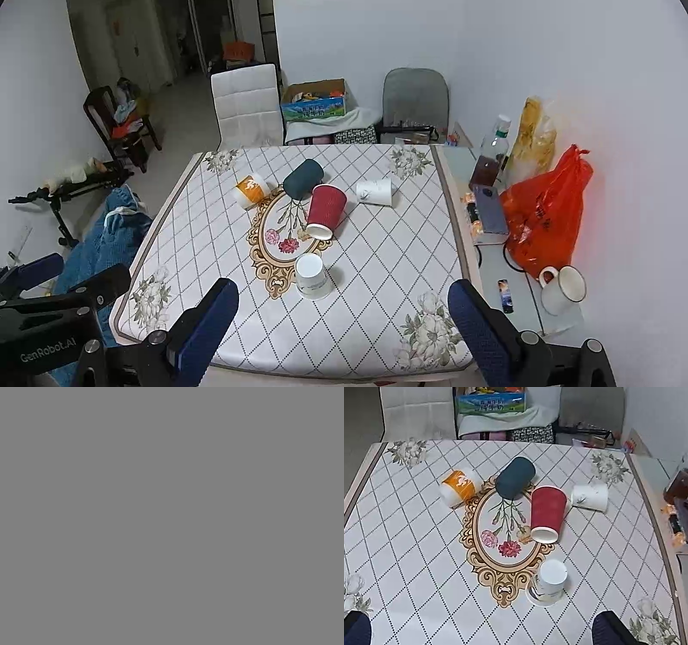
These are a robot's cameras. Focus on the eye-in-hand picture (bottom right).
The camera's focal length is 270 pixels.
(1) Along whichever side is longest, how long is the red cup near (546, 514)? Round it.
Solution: 13 cm
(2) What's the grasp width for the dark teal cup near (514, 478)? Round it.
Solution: 8 cm
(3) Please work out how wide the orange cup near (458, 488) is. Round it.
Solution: 11 cm
